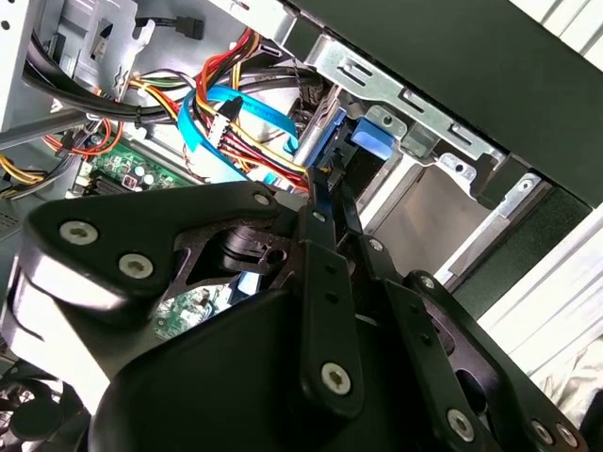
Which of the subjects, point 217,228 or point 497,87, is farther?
point 497,87

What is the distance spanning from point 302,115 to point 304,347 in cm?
22.3

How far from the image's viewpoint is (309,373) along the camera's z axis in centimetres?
6.3

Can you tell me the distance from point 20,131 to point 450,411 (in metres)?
0.261

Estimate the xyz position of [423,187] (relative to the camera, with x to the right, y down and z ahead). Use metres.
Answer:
(0.093, -0.027, 0.282)

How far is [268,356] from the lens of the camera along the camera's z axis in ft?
0.234

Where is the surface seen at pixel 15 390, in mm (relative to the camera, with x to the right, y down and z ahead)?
(-251, 147, 326)

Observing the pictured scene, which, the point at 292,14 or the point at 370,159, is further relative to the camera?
the point at 370,159

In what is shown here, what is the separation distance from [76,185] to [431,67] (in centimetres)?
28.3

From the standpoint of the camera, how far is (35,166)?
12.85 inches

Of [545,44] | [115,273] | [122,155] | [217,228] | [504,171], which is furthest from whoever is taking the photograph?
[122,155]

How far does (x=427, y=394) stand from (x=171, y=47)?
296mm

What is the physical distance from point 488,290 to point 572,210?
4.4 cm

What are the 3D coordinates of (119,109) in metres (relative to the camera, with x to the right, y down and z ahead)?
(-0.120, -0.076, 0.244)

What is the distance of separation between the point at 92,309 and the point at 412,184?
28.3 centimetres

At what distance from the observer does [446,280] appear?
0.163m

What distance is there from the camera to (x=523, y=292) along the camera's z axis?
358mm

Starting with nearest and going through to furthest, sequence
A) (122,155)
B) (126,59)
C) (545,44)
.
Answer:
(545,44) → (126,59) → (122,155)

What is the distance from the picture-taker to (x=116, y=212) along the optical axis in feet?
0.256

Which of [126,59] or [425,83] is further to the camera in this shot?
[126,59]

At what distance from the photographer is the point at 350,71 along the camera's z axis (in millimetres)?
129

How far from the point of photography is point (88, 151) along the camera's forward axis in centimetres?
28.3

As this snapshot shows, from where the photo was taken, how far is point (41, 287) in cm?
6.6
